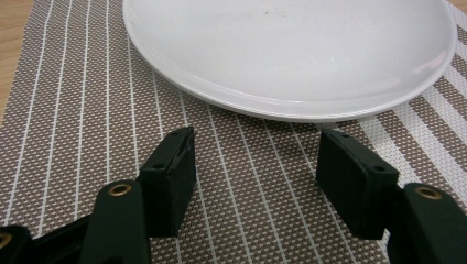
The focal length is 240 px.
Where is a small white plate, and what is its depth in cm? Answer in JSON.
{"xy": [301, 61], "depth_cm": 14.0}
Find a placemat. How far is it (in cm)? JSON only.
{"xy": [95, 108], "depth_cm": 12.5}
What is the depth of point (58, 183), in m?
0.104
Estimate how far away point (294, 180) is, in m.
0.107
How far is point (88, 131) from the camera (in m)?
0.118
